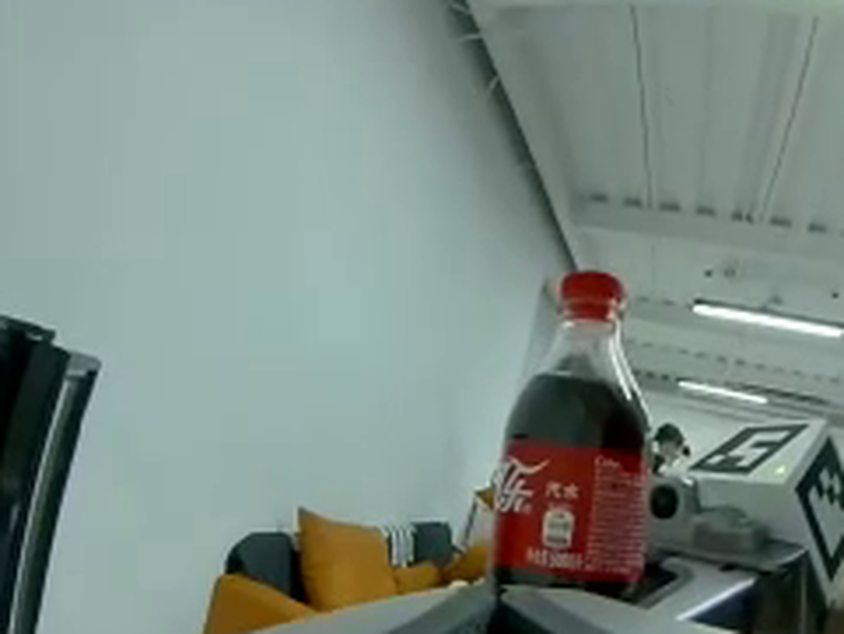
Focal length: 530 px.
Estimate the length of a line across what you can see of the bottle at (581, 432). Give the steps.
Real size ~ 5.4 cm
Endpoints: (507, 430), (647, 435)
Apparent size = sqrt((647 - 507)**2 + (435 - 430)**2) = 140 px
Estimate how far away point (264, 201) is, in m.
1.315
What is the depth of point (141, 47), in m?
0.893
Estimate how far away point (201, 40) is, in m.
1.021
